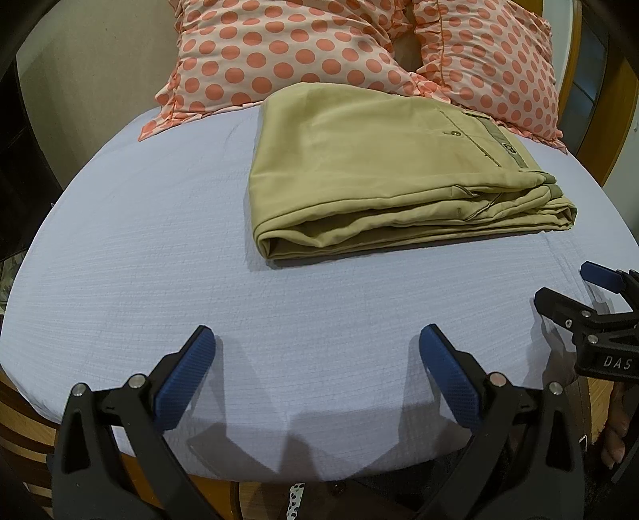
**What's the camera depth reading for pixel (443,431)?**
0.08 m

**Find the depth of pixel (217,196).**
0.17 m

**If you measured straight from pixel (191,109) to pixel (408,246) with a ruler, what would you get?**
0.36 m

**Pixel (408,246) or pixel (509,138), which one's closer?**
pixel (408,246)

